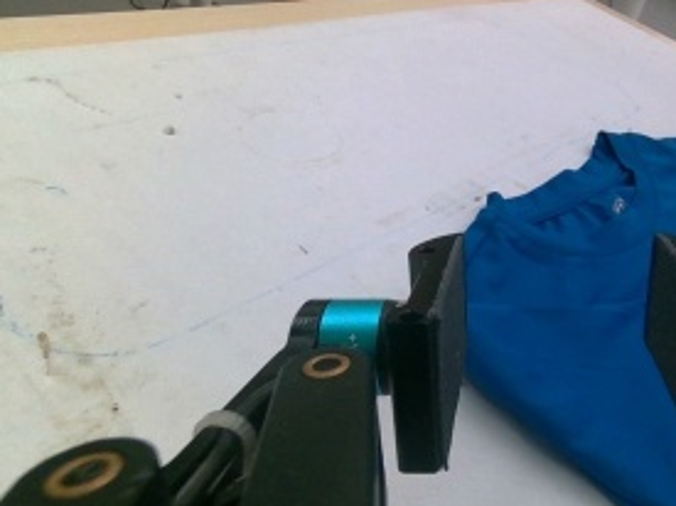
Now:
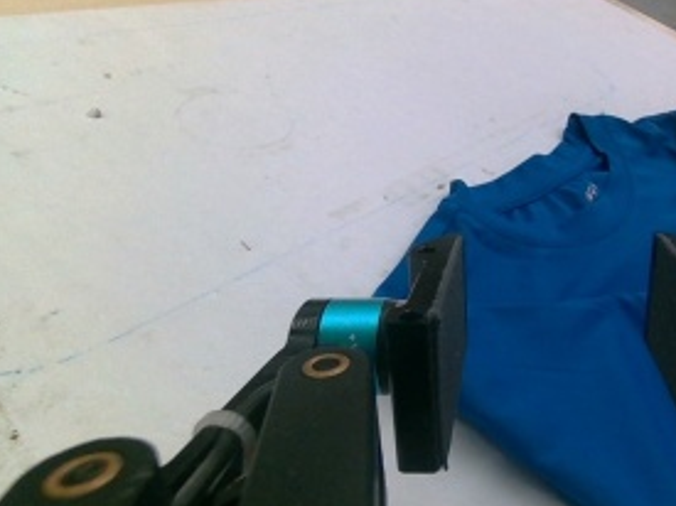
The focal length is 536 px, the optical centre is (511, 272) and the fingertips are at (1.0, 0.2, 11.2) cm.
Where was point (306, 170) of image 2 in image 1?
[355, 182]
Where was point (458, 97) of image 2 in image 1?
[492, 115]
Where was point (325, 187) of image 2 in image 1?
[373, 198]
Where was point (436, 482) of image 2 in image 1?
[476, 465]
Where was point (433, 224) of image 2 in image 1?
[472, 232]
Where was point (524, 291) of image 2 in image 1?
[555, 295]
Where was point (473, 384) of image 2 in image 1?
[509, 376]
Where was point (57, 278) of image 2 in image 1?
[143, 275]
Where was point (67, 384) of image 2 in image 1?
[156, 366]
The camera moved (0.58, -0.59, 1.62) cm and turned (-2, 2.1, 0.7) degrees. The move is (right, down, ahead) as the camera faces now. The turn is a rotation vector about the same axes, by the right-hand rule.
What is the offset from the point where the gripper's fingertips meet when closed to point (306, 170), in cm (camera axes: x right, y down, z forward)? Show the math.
In image 1: (355, 182)
Lens distortion: small
Without the rotation = (355, 182) rotated by (2, -2.1, -0.7) degrees = (331, 164)
Shift in x = 331 − 306 = 25 px
Pixels from centre = 331 − 511 = -180 px
Depth = (focal length × move right − pixels from centre × move ahead) ÷ shift = (536 × 0.58 − (-180) × 1.62) ÷ 25 = (310.88 − (-291.6)) ÷ 25 = 602.48 ÷ 25 = 24.1 cm
Right of the camera = (x − centre x) × depth ÷ focal length = (306 − 511) × 24.1 ÷ 536 = -9.2 cm
Down from the camera = (y − centre y) × depth ÷ focal length = (170 − 272) × 24.1 ÷ 536 = -4.6 cm
From the fingertips = (right, down, depth) − fingertips = (-9.2, -4.6, 24.1) − (1.0, 0.2, 11.2) = (-10.2, -4.8, 12.9) cm
Between the fingers? no
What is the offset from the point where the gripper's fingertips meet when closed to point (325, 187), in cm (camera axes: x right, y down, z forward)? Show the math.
In image 1: (373, 198)
Lens distortion: small
Without the rotation = (373, 198) rotated by (2, -2.1, -0.7) degrees = (350, 180)
Shift in x = 350 − 325 = 25 px
Pixels from centre = 350 − 511 = -161 px
Depth = (focal length × move right − pixels from centre × move ahead) ÷ shift = (536 × 0.58 − (-161) × 1.62) ÷ 25 = (310.88 − (-260.82)) ÷ 25 = 571.7 ÷ 25 = 22.9 cm
Right of the camera = (x − centre x) × depth ÷ focal length = (325 − 511) × 22.9 ÷ 536 = -7.9 cm
Down from the camera = (y − centre y) × depth ÷ focal length = (187 − 272) × 22.9 ÷ 536 = -3.6 cm
From the fingertips = (right, down, depth) − fingertips = (-7.9, -3.6, 22.9) − (1.0, 0.2, 11.2) = (-8.9, -3.8, 11.7) cm
Between the fingers? no
